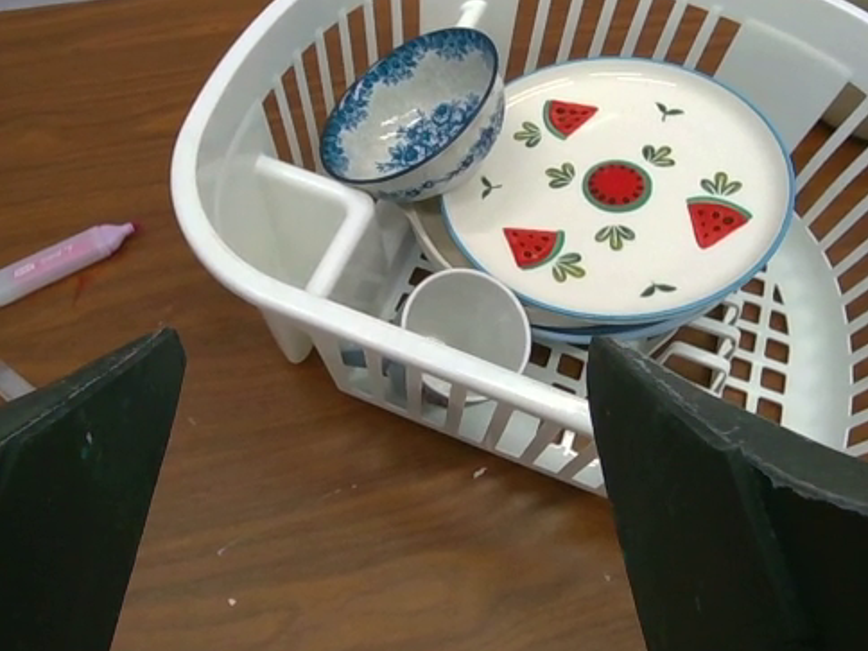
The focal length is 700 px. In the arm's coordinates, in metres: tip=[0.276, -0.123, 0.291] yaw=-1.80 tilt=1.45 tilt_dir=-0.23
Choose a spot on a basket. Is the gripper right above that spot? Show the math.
Basket: pixel (841, 345)
Where the gripper would land: (382, 577)
Offset right in the image ≈ 0.285 m
Offset up in the image ≈ 0.130 m
Image right, in the arm's axes = (cos(yaw), sin(yaw)) = (cos(-1.80), sin(-1.80)) = (-0.227, -0.974)
Image up, in the arm's axes = (-sin(yaw), cos(yaw)) = (0.974, -0.227)
Move = offset right × image right + offset up × image up = 0.285 × (-0.227, -0.974) + 0.130 × (0.974, -0.227) = (0.062, -0.307) m
New position = tip + move = (0.276, -0.123) + (0.062, -0.307) = (0.338, -0.430) m
Length of the move = √(0.062² + (-0.307)²) = 0.313 m
Lined up (within 0.02 m)? 0.313 ≥ 0.02, so no
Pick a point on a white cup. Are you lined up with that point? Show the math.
White cup: pixel (463, 309)
Where the gripper would land: (382, 577)
Offset right in the image ≈ 0.039 m
Offset up in the image ≈ 0.116 m
Image right, in the arm's axes = (cos(yaw), sin(yaw)) = (cos(-1.80), sin(-1.80)) = (-0.227, -0.974)
Image up, in the arm's axes = (-sin(yaw), cos(yaw)) = (0.974, -0.227)
Move = offset right × image right + offset up × image up = 0.039 × (-0.227, -0.974) + 0.116 × (0.974, -0.227) = (0.104, -0.064) m
New position = tip + move = (0.276, -0.123) + (0.104, -0.064) = (0.380, -0.187) m
Length of the move = √(0.104² + (-0.064)²) = 0.122 m
Lined up (within 0.02 m)? 0.122 ≥ 0.02, so no
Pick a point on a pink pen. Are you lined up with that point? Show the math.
Pink pen: pixel (95, 243)
Where the gripper would land: (382, 577)
Offset right in the image ≈ -0.197 m
Offset up in the image ≈ 0.198 m
Image right, in the arm's axes = (cos(yaw), sin(yaw)) = (cos(-1.80), sin(-1.80)) = (-0.227, -0.974)
Image up, in the arm's axes = (-sin(yaw), cos(yaw)) = (0.974, -0.227)
Move = offset right × image right + offset up × image up = -0.197 × (-0.227, -0.974) + 0.198 × (0.974, -0.227) = (0.238, 0.147) m
New position = tip + move = (0.276, -0.123) + (0.238, 0.147) = (0.514, 0.024) m
Length of the move = √(0.238² + 0.147²) = 0.280 m
Lined up (within 0.02 m)? 0.280 ≥ 0.02, so no
